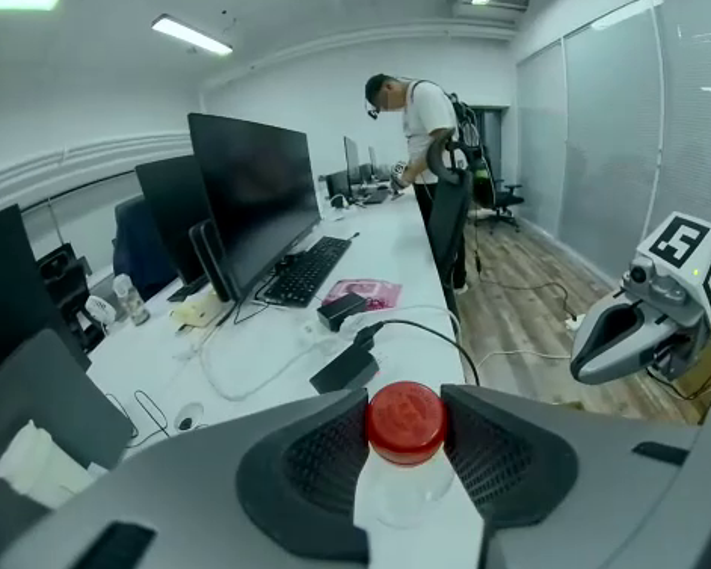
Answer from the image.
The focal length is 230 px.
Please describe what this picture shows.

The picture shows a gripper holding a red-topped item in front of a white office desk with monitors and a keyboard, while a person in a white shirt stands working farther along the desk.

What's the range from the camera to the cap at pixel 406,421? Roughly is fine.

83 mm

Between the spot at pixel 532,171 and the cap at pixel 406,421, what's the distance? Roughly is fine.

3604 mm

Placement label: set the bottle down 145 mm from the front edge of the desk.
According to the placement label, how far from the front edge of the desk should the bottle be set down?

The label states that the bottle should be set down 145 mm from the front edge of the desk.

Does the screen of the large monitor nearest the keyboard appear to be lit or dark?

The screen of the large monitor appears dark.

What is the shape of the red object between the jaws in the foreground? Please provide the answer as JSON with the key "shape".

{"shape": "round"}

